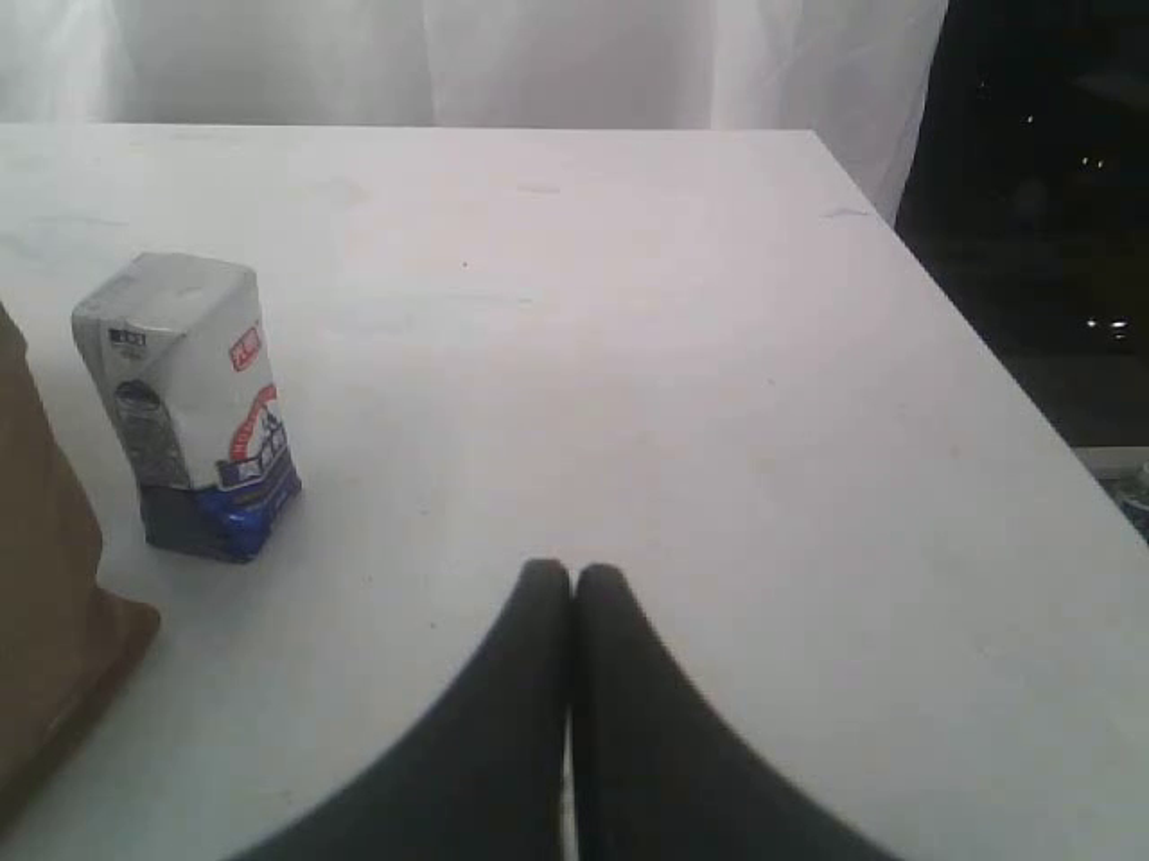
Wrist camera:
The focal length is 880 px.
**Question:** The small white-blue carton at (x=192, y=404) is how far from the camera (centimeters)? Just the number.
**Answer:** 29.5

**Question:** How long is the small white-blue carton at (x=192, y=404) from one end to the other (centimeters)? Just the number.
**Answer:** 11.5

